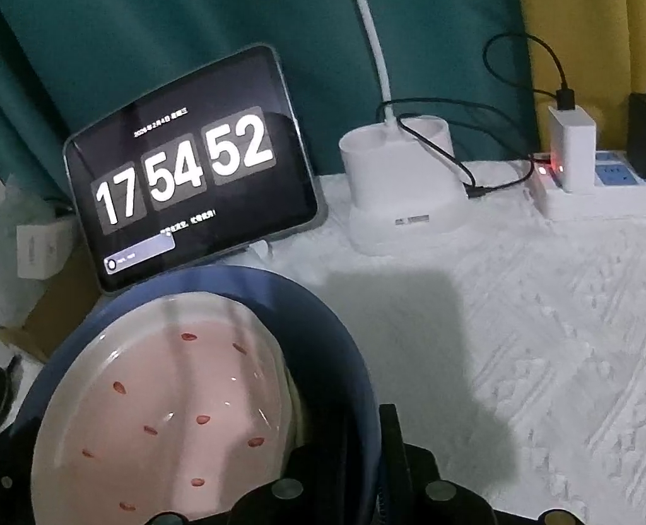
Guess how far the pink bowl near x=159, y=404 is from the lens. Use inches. The depth is 6.2 in.
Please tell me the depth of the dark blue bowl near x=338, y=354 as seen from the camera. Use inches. 4.6 in, roughly.
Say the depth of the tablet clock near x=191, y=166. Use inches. Somewhere near 13.2 in.
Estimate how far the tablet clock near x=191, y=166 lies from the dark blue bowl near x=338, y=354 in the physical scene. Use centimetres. Roughly 27.8 cm.
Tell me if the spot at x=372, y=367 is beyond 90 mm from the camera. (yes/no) yes
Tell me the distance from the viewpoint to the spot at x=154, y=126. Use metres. The camera is 0.332 m from the spot at x=154, y=126.
